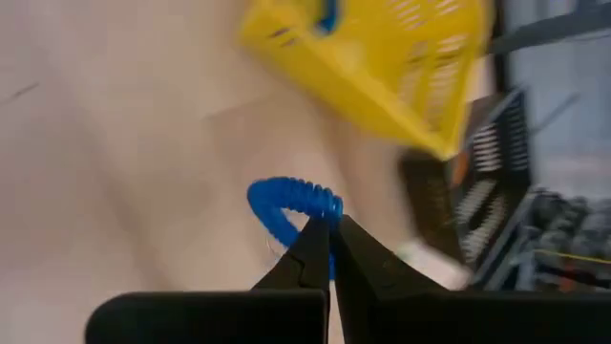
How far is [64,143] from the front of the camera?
0.122 m

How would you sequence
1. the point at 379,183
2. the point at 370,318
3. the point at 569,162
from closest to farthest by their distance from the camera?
1. the point at 370,318
2. the point at 379,183
3. the point at 569,162

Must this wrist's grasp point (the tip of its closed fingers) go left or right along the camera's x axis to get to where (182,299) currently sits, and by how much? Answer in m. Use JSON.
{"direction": "left", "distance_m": 0.024}

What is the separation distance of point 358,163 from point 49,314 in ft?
0.619

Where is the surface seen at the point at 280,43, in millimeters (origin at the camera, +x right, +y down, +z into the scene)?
(-10, -59, 141)

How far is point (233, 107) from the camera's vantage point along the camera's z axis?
165 millimetres

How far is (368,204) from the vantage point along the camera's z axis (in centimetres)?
23.8

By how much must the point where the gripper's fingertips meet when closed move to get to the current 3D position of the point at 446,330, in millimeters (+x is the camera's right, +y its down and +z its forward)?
(8, 1, -70)

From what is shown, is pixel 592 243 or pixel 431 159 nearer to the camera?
pixel 431 159

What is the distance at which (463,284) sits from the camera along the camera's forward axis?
34.9 centimetres

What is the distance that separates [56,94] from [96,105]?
0.044 ft

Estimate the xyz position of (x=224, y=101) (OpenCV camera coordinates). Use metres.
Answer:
(-0.041, -0.038, 0.162)

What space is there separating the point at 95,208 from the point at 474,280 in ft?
0.851

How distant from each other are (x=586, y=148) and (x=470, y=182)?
3.849m

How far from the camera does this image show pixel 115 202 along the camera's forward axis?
0.135 m

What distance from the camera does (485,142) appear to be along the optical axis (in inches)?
12.81

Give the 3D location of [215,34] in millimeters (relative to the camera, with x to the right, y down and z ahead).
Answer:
(-44, -70, 156)

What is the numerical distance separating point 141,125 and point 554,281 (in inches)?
113.76

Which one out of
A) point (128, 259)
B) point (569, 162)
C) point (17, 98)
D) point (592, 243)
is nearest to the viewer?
point (17, 98)

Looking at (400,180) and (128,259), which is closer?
(128,259)

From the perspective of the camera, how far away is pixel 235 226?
171mm

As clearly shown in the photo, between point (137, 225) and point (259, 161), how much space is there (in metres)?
0.069

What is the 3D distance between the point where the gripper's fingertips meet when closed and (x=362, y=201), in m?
0.129

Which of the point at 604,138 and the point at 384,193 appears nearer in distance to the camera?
the point at 384,193

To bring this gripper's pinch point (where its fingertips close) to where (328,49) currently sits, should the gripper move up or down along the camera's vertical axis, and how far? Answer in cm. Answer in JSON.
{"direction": "up", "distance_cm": 7.1}

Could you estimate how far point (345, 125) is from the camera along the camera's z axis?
0.712 feet

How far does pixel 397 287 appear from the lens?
6.1 cm
